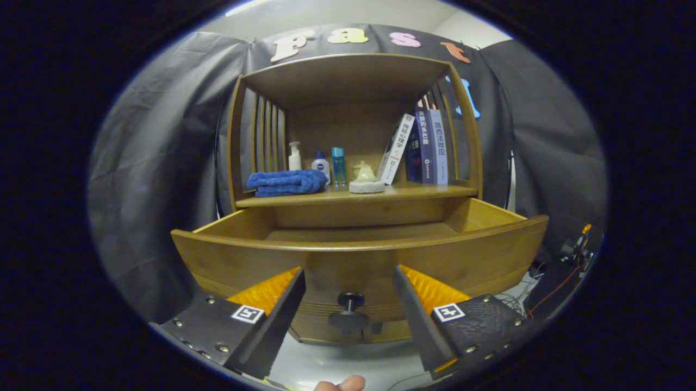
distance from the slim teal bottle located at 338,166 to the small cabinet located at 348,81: 325 millimetres
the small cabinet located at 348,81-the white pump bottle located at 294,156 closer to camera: The small cabinet
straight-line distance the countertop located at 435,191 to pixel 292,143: 500 millimetres
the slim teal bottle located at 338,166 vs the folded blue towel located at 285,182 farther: The slim teal bottle
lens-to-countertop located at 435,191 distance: 331 millimetres
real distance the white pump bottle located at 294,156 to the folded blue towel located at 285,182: 258 millimetres
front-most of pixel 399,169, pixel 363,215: Pixel 363,215
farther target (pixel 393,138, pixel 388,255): Pixel 393,138
